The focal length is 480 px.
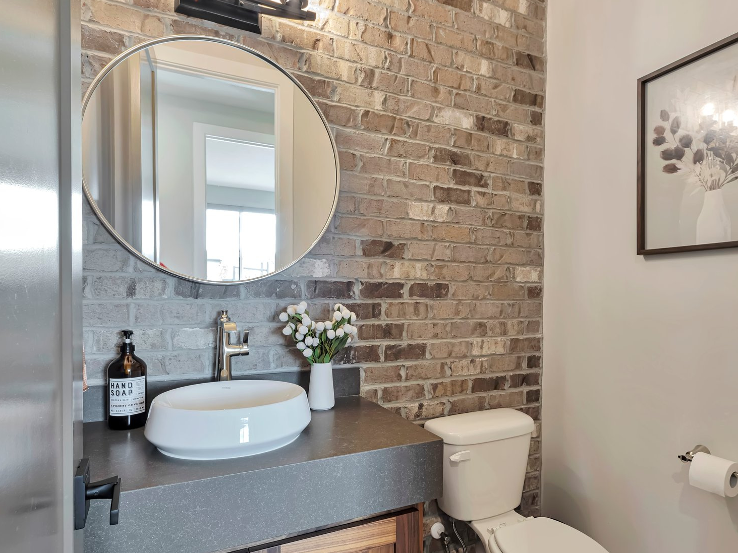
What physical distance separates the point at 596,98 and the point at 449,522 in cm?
179

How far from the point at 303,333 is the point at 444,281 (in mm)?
642

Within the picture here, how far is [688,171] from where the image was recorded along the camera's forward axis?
1496 millimetres

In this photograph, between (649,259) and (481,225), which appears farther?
(481,225)

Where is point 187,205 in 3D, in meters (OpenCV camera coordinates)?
(-0.54, -0.21, 1.52)

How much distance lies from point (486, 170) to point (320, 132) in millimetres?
729

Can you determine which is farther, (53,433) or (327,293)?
(327,293)

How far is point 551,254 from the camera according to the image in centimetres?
209

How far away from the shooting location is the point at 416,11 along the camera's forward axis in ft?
6.07

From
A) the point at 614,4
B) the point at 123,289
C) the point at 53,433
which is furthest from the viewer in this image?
the point at 614,4

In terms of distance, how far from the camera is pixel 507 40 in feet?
6.69

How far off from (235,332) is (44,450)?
3.68 feet

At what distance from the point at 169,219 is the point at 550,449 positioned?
1.79 m

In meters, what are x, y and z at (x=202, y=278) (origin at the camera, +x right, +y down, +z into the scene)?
(-0.50, 0.01, 1.51)

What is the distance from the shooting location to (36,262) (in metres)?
0.40

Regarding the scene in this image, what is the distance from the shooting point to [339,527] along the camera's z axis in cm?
117

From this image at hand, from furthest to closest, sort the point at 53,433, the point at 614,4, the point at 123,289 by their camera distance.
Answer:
the point at 614,4, the point at 123,289, the point at 53,433

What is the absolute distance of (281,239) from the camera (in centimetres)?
162

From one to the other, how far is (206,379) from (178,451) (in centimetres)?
42

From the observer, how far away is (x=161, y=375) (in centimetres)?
149

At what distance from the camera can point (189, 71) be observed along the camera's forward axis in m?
1.52

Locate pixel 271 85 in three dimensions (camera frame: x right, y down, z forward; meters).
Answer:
(-0.31, -0.62, 1.61)

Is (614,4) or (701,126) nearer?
(701,126)
